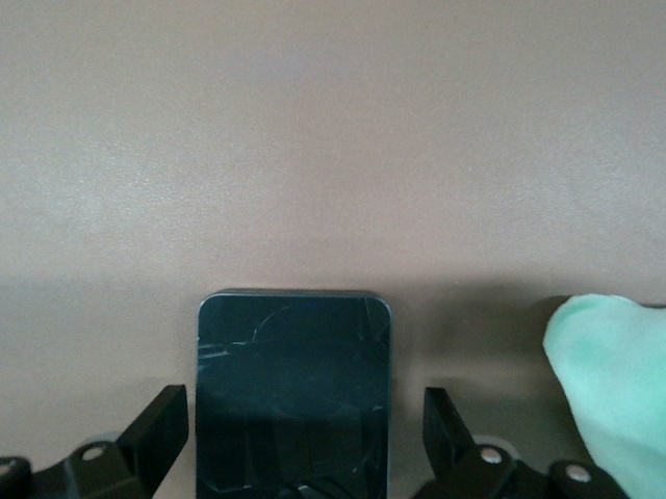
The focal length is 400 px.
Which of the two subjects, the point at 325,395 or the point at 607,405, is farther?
the point at 325,395

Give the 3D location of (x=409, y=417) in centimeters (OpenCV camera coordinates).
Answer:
(3.0, 6.8, 16.3)

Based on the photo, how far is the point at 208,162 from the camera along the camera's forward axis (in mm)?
160

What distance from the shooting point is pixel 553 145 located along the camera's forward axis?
0.16 metres

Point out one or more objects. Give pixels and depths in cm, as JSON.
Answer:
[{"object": "phone", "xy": [293, 393], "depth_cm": 15.2}]

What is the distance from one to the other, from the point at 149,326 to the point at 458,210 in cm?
13.2

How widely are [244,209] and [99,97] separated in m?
0.07

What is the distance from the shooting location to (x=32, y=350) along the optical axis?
158 millimetres

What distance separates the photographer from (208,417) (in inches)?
5.91

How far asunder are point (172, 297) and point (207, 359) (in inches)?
1.15

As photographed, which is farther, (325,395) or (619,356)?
(325,395)

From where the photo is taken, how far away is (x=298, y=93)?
0.528 feet

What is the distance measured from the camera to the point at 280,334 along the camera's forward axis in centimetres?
15.2

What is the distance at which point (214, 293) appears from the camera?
0.15m

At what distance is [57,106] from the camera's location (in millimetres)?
158

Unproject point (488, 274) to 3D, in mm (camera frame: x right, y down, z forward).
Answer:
(62, 10, 164)

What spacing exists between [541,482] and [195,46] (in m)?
0.19

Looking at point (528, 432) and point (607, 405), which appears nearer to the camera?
point (607, 405)
